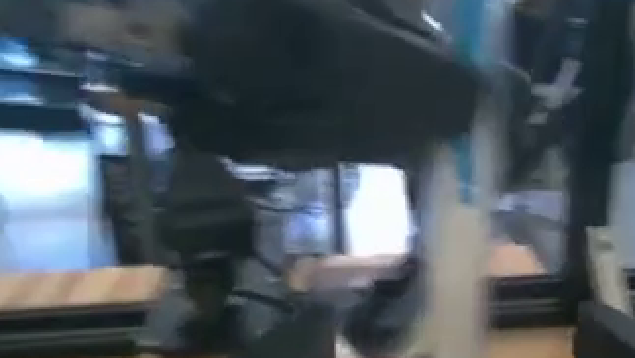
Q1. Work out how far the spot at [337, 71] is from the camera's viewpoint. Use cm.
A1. 16.2

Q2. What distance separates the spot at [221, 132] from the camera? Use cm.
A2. 17.6

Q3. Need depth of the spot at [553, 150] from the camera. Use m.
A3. 0.559

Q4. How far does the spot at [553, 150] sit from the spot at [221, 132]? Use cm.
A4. 45.3

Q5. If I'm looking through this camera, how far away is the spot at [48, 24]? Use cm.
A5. 16.9

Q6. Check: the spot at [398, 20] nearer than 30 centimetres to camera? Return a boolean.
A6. True

